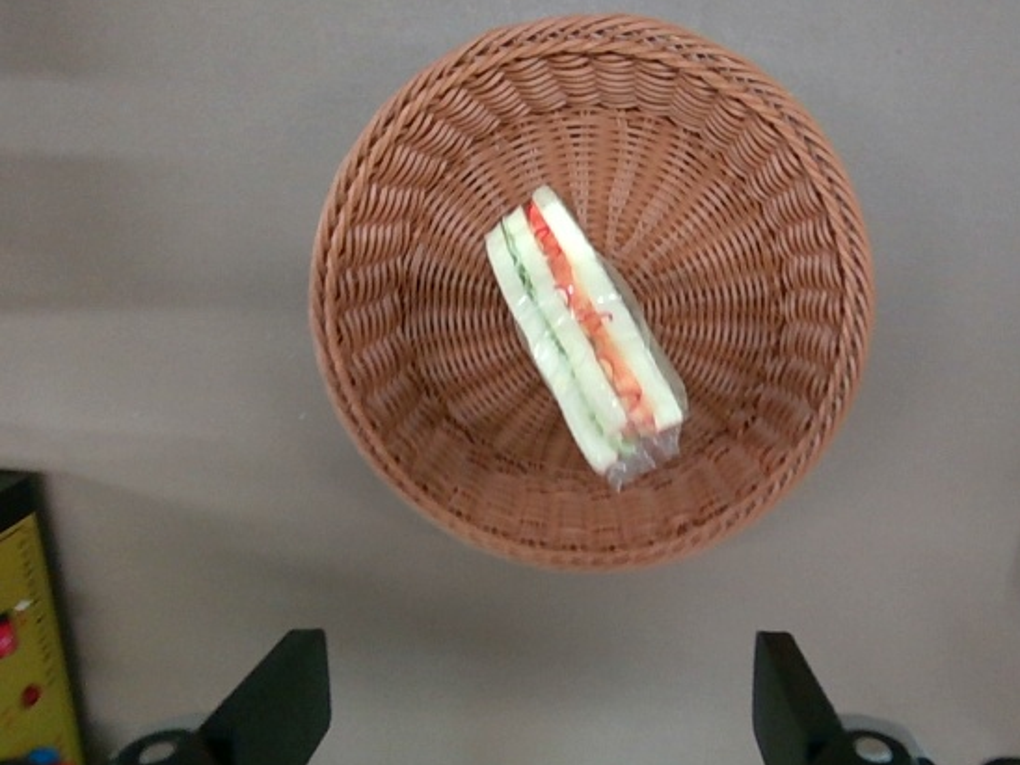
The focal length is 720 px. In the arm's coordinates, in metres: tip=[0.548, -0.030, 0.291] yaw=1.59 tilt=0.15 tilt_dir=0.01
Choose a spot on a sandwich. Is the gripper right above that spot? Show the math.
Sandwich: pixel (583, 354)
Going straight down, the gripper lands at: (571, 404)
Gap right in the image ≈ 0.006 m
Gap up in the image ≈ 0.021 m
Image right, in the arm's axes = (cos(yaw), sin(yaw)) = (cos(1.59), sin(1.59)) = (-0.019, 1.000)
Image up, in the arm's axes = (-sin(yaw), cos(yaw)) = (-1.000, -0.019)
Move = gap right × image right + gap up × image up = 0.006 × (-0.019, 1.000) + 0.021 × (-1.000, -0.019) = (-0.021, 0.006) m
Target = tip + move = (0.548, -0.030) + (-0.021, 0.006) = (0.527, -0.024) m
Distance to move = √((-0.021)² + 0.006²) = 0.022 m
Lined up (within 0.02 m)? 0.022 ≥ 0.02, so no
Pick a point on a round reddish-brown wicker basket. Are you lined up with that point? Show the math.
Round reddish-brown wicker basket: pixel (410, 456)
Going straight down, the gripper lands at: (571, 404)
Gap right in the image ≈ -0.096 m
Gap up in the image ≈ -0.053 m
Image right, in the arm's axes = (cos(yaw), sin(yaw)) = (cos(1.59), sin(1.59)) = (-0.019, 1.000)
Image up, in the arm's axes = (-sin(yaw), cos(yaw)) = (-1.000, -0.019)
Move = gap right × image right + gap up × image up = -0.096 × (-0.019, 1.000) + (-0.053) × (-1.000, -0.019) = (0.055, -0.095) m
Target = tip + move = (0.548, -0.030) + (0.055, -0.095) = (0.603, -0.125) m
Distance to move = √(0.055² + (-0.095)²) = 0.110 m
Lined up (within 0.02 m)? 0.110 ≥ 0.02, so no
